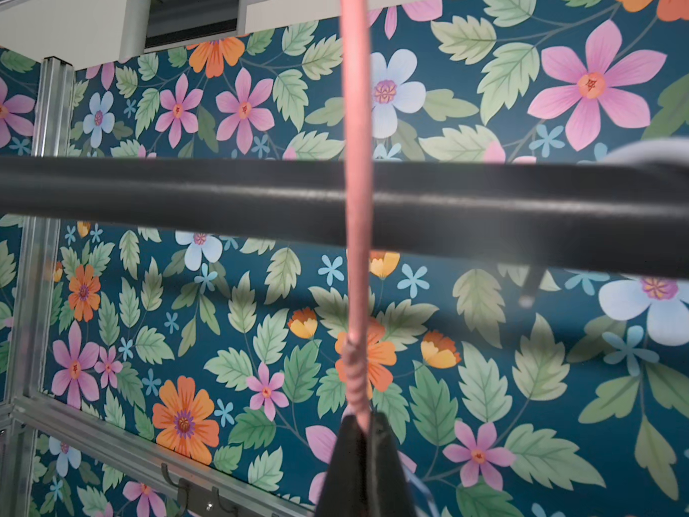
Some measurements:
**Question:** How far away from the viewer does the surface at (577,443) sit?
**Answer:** about 298 mm

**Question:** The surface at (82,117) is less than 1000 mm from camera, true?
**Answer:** yes

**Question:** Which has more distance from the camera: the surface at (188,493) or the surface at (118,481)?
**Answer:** the surface at (118,481)

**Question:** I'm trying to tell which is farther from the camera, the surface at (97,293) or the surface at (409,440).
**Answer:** the surface at (97,293)

